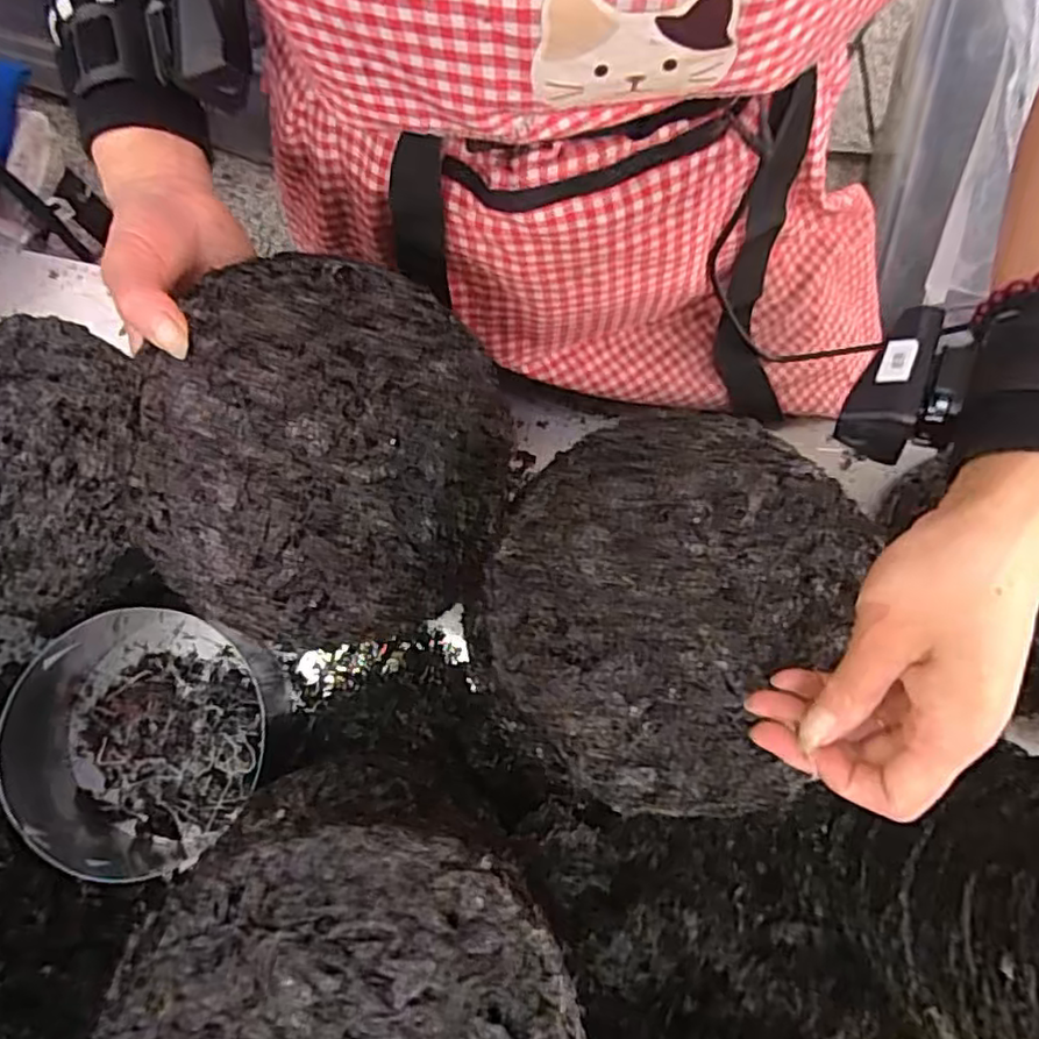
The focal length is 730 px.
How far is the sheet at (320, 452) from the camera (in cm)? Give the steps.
Endpoints: (308, 253), (308, 650)
Real size: about 20.3 cm
Size in the image = 650 - 253 = 397 px
Distance from the camera = focal length * real size / size in the image = 730 * 20.3 / 397 = 37.3 cm
